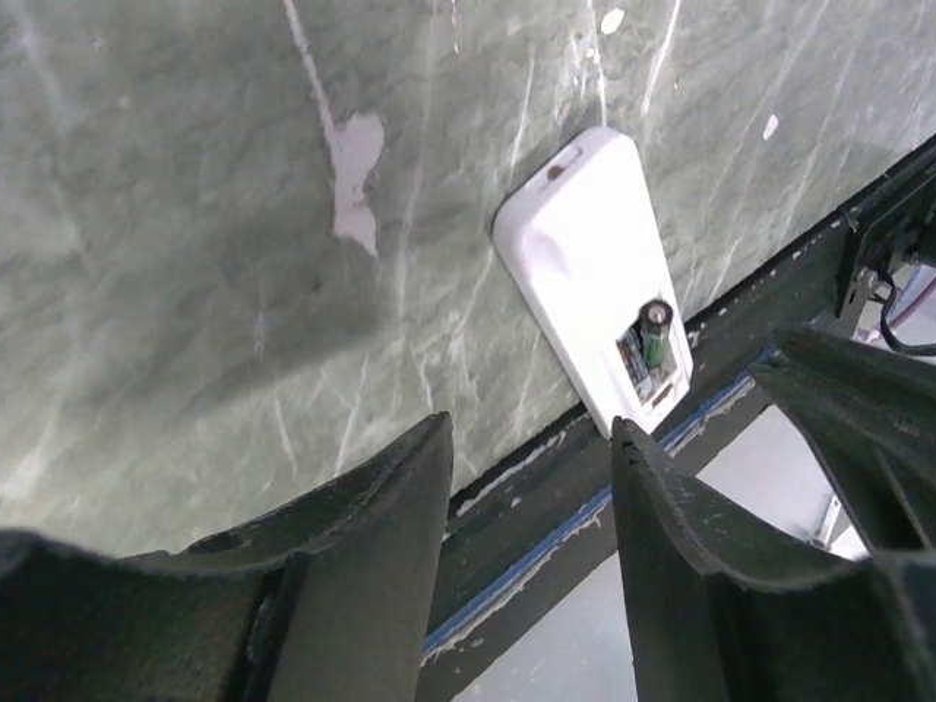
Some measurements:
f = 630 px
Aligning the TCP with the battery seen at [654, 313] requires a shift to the right.
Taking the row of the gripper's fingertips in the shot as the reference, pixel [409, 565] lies below it.
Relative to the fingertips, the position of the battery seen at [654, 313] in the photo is higher.
